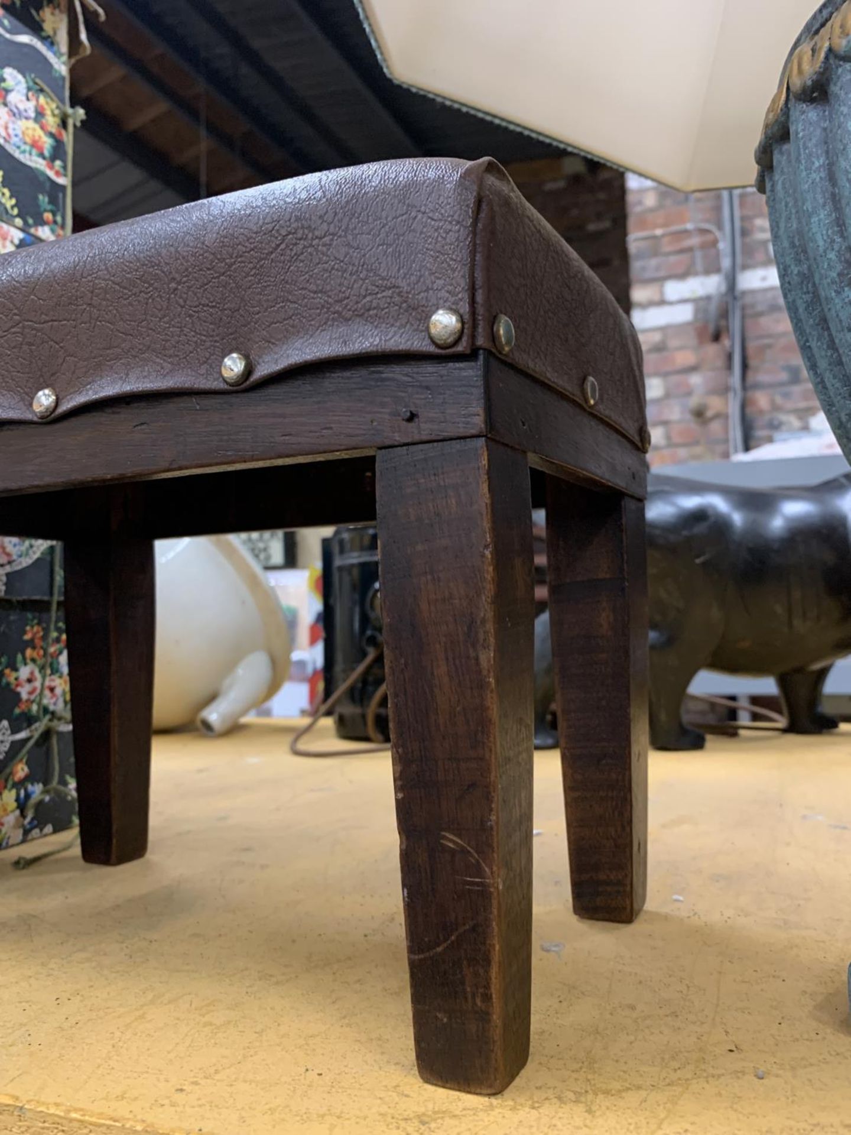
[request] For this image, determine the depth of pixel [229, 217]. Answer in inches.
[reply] About 18.9 in.
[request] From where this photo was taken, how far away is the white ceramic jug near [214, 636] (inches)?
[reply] About 39.1 in.
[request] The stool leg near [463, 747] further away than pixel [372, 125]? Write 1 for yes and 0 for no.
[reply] 0
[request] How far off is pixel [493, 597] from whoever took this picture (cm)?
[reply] About 45.7 cm.
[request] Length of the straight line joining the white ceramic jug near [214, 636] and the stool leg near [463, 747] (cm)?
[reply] About 56.0 cm.
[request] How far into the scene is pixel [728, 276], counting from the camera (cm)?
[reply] About 126.1 cm.
